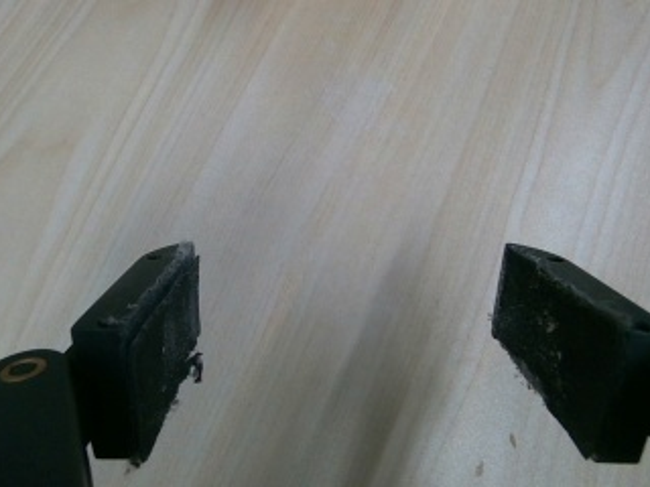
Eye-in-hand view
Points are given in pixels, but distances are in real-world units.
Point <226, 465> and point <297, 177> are 96 millimeters apart.
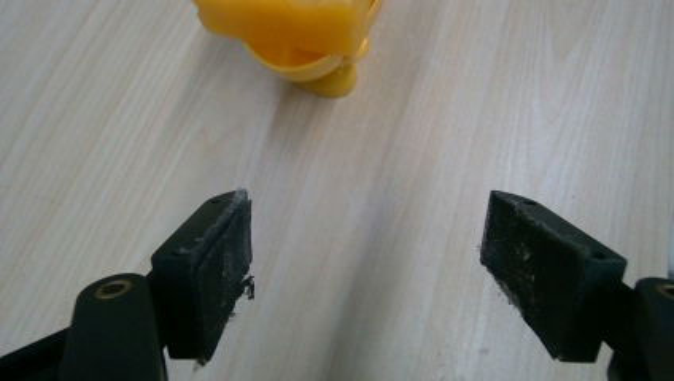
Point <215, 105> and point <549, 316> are 195 millimeters apart.
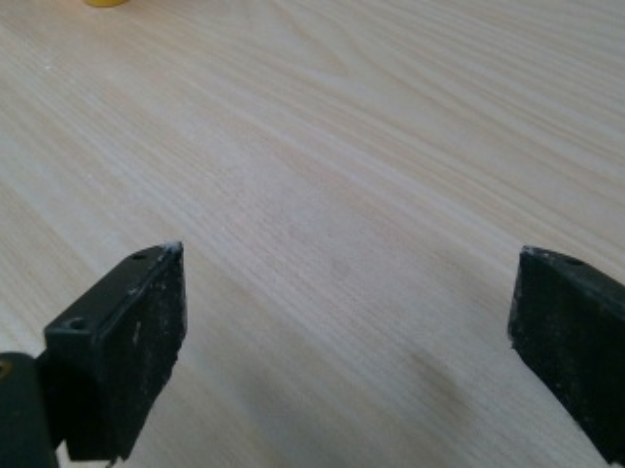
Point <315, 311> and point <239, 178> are 58 millimeters apart.
